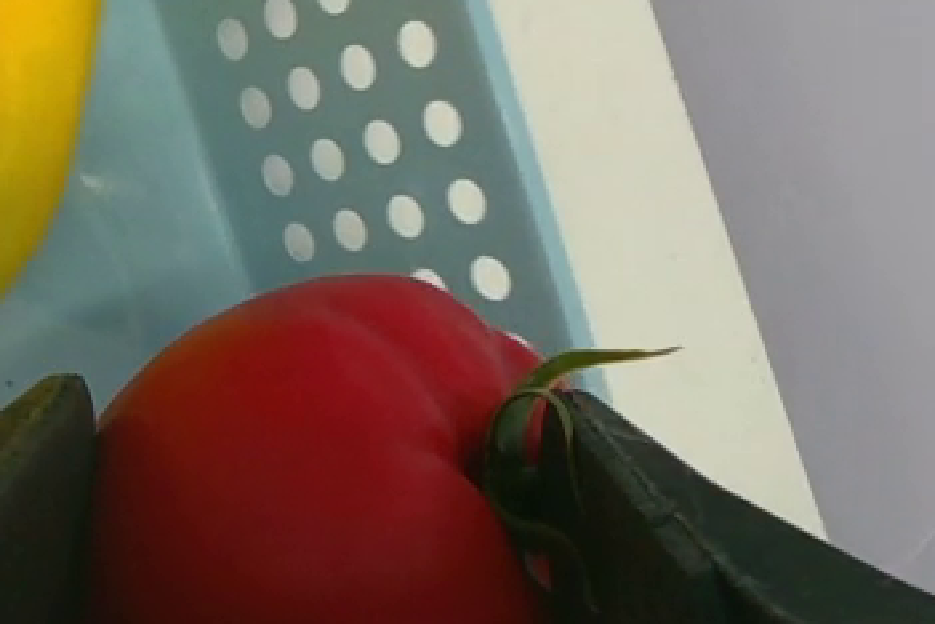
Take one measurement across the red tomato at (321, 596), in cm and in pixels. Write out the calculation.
Physical span ≈ 4.8 cm
Edge pixels: (83, 623), (522, 575)
Span in the image = √((522 - 83)² + (623 - 575)²) = 442 px
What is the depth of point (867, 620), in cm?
7.1
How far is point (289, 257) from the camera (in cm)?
24.9
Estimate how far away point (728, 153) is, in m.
0.429
